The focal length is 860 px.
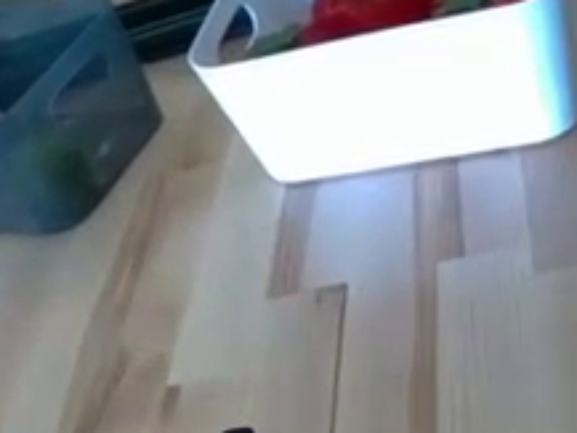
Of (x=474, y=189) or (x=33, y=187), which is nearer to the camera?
(x=474, y=189)

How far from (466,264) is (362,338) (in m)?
0.059

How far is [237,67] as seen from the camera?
437 millimetres

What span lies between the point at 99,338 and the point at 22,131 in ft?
0.443

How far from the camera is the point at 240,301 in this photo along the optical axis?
43.2cm

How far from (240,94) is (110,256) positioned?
129mm

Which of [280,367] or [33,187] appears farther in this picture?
[33,187]

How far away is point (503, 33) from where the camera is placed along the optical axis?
38.8 centimetres

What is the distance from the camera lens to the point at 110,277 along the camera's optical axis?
1.616ft

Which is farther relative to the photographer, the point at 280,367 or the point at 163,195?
the point at 163,195

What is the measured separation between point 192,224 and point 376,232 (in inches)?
4.63

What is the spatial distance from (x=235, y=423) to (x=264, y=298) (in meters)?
0.074

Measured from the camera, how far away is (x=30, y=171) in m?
0.526

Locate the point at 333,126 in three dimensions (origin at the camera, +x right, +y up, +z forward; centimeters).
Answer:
(2.5, 4.5, 45.0)

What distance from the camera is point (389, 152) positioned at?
0.453 m

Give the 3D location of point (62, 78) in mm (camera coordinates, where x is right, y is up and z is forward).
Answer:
(-127, 77, 531)

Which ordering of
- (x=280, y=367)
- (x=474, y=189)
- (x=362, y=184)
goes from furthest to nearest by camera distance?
1. (x=362, y=184)
2. (x=474, y=189)
3. (x=280, y=367)

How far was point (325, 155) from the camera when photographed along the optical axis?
1.526 feet

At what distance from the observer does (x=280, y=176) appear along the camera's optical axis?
486 mm

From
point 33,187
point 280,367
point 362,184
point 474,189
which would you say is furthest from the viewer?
point 33,187

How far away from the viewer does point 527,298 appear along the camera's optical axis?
1.172 feet

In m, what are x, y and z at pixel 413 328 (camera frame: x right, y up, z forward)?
(0.055, -0.049, 0.372)

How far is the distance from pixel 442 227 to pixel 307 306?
76 millimetres
